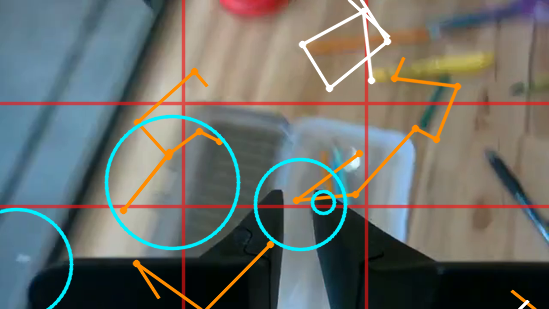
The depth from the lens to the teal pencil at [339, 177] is 1.1 feet.
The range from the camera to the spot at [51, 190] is 4.6 feet.
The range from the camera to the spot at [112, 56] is 5.0 feet.
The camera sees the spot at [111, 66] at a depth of 5.0 feet.
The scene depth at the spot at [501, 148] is 1.0 feet.
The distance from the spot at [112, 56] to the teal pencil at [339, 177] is 5.4 feet.
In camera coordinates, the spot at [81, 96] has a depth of 4.9 feet.
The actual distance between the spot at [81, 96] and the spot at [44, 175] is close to 1.5 feet.
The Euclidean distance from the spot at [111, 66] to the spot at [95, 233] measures 4.7 feet.
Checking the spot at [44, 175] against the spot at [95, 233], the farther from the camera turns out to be the spot at [44, 175].
